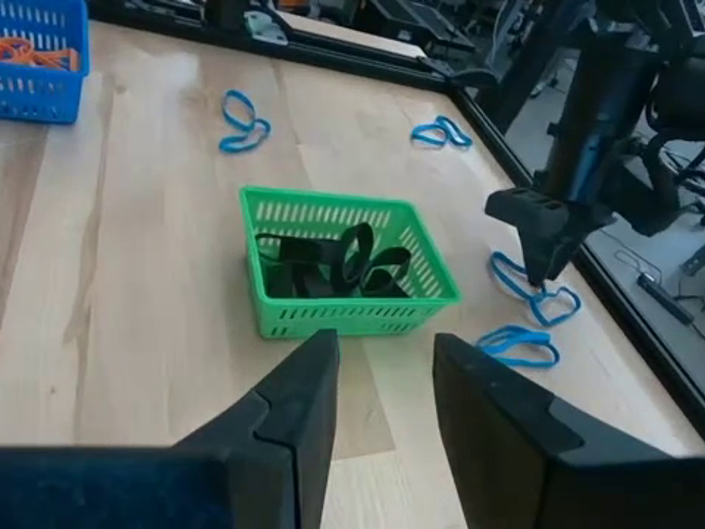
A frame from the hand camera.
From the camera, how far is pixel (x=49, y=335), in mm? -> 285
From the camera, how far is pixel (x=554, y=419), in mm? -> 66
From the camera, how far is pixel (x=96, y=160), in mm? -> 403
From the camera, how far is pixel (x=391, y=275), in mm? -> 406
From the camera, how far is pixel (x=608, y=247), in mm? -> 2415
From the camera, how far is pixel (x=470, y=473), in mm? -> 82
